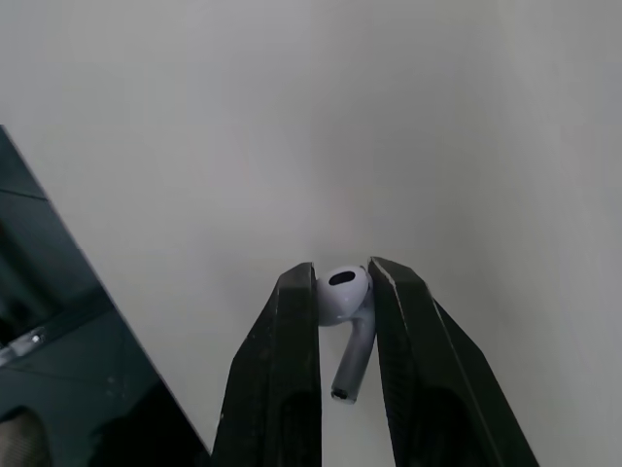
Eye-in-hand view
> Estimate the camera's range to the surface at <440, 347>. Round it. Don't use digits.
six centimetres
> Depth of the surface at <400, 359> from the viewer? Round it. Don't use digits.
seven centimetres
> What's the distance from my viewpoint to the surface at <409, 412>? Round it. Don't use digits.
six centimetres
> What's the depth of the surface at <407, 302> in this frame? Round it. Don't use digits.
seven centimetres
